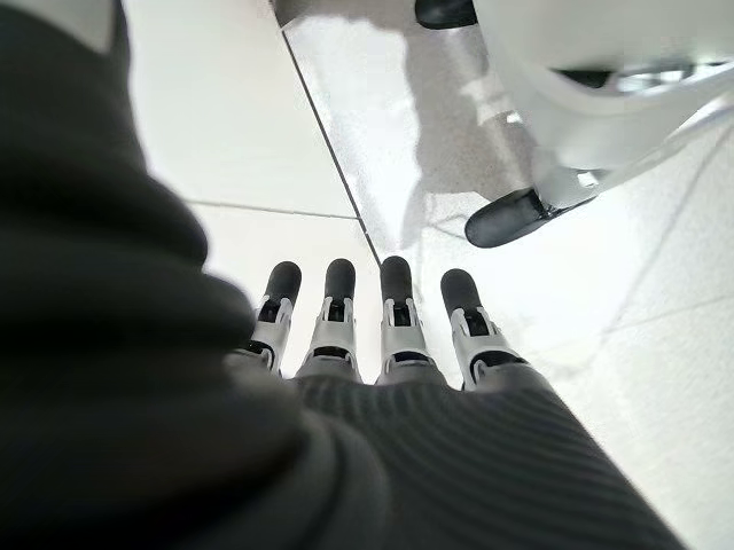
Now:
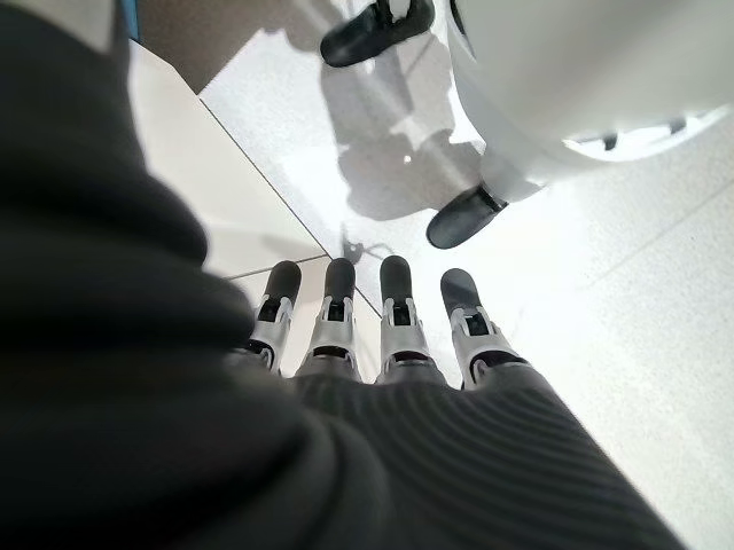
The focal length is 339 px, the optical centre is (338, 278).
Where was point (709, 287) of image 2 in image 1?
out of view
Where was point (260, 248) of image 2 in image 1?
[287, 188]
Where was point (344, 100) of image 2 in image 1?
[425, 64]
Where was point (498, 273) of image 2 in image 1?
[525, 285]
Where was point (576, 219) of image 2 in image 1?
[630, 254]
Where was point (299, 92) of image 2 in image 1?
[382, 45]
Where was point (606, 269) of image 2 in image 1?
[642, 316]
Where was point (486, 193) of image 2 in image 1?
[537, 197]
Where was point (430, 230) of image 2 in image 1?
[469, 227]
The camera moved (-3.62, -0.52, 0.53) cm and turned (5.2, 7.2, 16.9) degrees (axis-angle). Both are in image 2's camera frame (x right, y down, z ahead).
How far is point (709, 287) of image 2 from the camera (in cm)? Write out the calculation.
Match in image 1: out of view, so can't triangulate
Depth ≈ 46.1 cm
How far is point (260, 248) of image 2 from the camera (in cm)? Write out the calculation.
Match in image 1: (287, 188)
Lens distortion: small
With the camera's turn undone = (287, 188) rotated by (-5.2, -7.2, -16.9) degrees = (224, 243)
Parallax in x = 224 − 260 = -36 px
Pixels from centre = 224 − 338 = -114 px
Depth = (focal length × move right − pixels from centre × move ahead) / parallax = (339 × (-3.62) − (-114) × 0.53) / (-36) = (-1227.18 − (-60.42)) / (-36) = -1166.76 / (-36) = 32.4 cm
